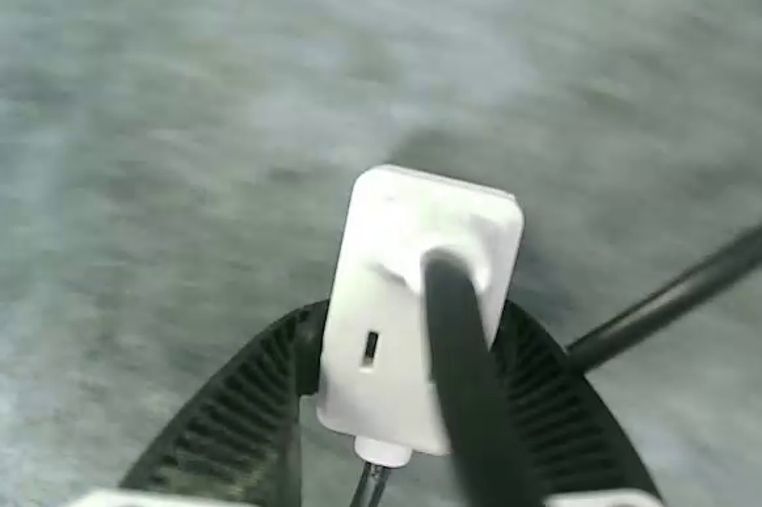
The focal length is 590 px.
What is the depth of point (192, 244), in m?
0.150
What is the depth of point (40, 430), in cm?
16.2
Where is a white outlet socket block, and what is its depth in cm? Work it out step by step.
Pixel: (395, 292)
Edges: (378, 462), (445, 178)
Span in pixels = sqrt((445 - 378)**2 + (462 - 178)**2) = 292 px
Physical span ~ 5.9 cm
Distance = focal length * physical span / span in pixels = 590 * 5.9 / 292 = 11.9 cm
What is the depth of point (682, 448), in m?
0.150
